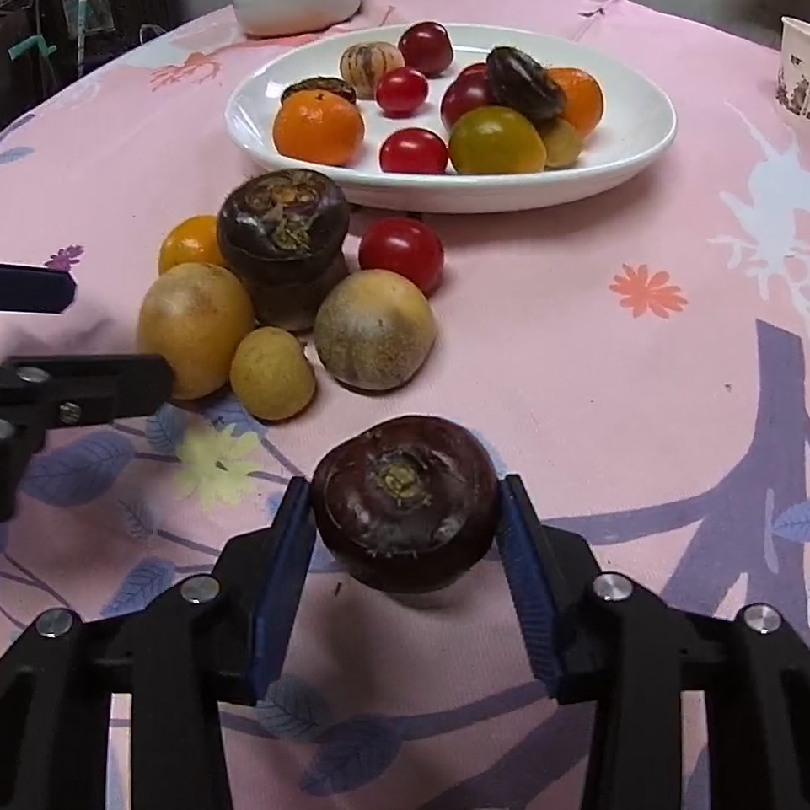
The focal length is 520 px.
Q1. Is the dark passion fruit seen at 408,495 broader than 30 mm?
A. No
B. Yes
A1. B

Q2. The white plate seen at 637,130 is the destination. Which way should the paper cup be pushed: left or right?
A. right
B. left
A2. B

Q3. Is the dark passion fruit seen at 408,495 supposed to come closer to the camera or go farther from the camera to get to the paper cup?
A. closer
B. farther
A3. B

